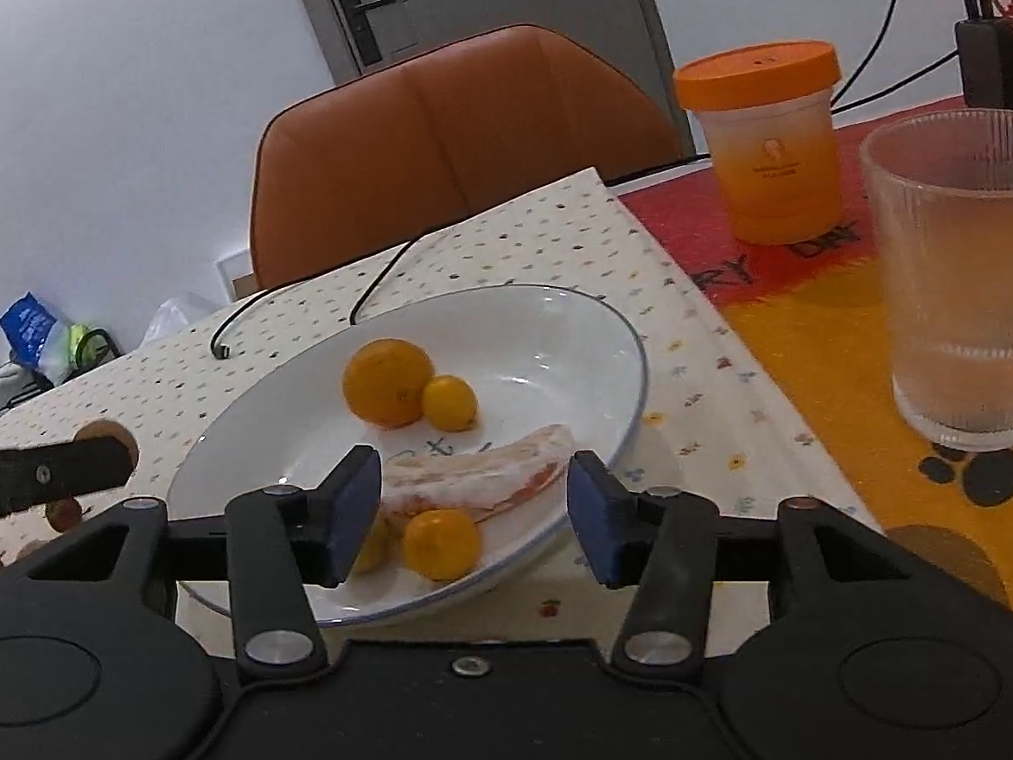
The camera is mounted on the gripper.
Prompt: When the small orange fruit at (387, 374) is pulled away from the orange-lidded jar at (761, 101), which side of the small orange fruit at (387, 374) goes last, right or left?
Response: Right.

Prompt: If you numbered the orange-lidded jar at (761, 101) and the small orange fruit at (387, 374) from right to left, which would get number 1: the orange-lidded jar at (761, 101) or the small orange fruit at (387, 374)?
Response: The orange-lidded jar.

